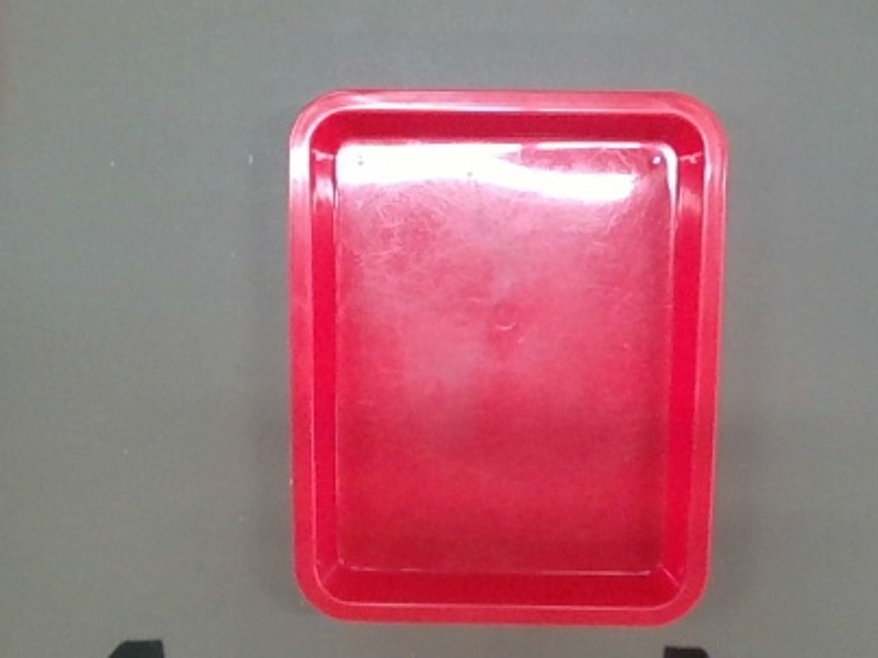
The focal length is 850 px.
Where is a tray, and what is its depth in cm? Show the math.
Pixel: (508, 253)
Opposite edges: (507, 92), (507, 622)
Apparent size = 622 - 92 = 530 px
True size ≈ 32.9 cm
Depth = focal length * true size / apparent size = 850 * 32.9 / 530 = 52.8 cm
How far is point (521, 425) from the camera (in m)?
0.55
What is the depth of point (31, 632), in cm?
58.0
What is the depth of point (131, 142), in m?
0.54
